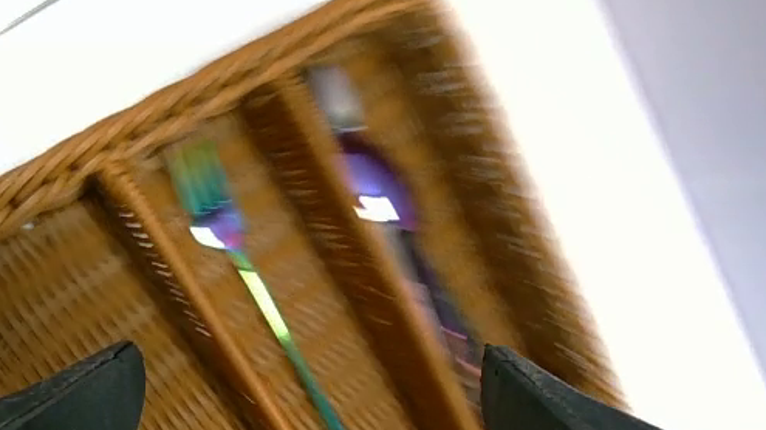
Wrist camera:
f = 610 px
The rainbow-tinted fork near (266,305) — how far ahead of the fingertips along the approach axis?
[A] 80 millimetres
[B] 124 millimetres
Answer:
B
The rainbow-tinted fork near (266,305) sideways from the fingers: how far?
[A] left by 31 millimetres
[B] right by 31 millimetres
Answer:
A
